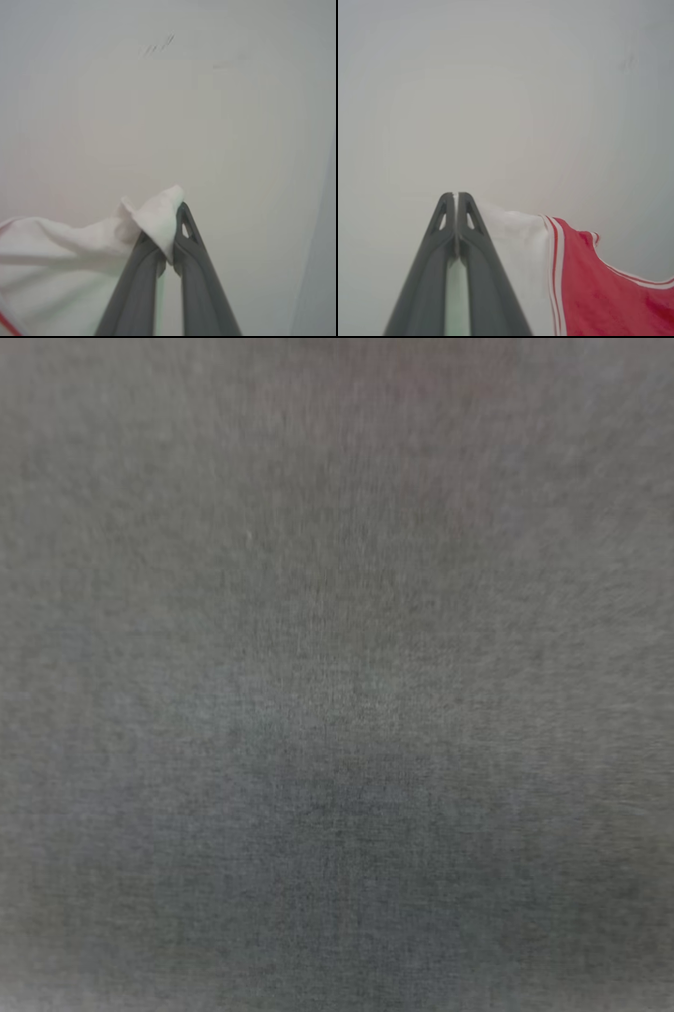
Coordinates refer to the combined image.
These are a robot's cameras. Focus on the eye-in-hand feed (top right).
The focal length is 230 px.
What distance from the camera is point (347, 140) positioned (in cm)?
27.8

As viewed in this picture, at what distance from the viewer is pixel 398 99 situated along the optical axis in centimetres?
29.8

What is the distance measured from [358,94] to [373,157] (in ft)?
0.299

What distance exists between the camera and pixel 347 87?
273 millimetres

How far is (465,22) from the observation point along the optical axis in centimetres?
33.4

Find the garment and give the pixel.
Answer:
(605, 280)

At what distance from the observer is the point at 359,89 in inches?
10.98

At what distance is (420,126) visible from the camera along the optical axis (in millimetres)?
312

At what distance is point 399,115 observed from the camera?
0.986 feet

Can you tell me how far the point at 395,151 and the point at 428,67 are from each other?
13.2 centimetres

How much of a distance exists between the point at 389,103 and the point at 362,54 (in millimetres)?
80

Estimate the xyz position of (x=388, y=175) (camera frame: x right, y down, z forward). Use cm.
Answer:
(-16.3, 1.2, 29.7)

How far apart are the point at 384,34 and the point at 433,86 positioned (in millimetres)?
102

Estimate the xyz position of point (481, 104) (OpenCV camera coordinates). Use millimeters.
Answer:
(-37, -97, 346)

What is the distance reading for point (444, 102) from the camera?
32.3 centimetres
